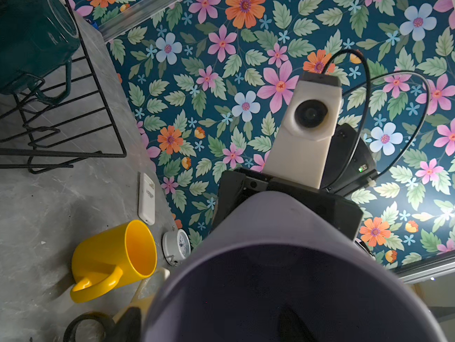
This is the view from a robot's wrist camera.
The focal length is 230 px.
Query: Which of the yellow mug at (114, 259) or the dark green mug at (16, 35) would come nearer the other if slid rightward in the camera's view?
Options: the yellow mug | the dark green mug
Result: the dark green mug
Query: If someone meant to list the dark green mug at (16, 35) and the yellow mug at (114, 259) from left to right but mistakenly went right to left, which would they name first, the dark green mug at (16, 35) or the yellow mug at (114, 259)?
Options: the dark green mug | the yellow mug
Result: the yellow mug
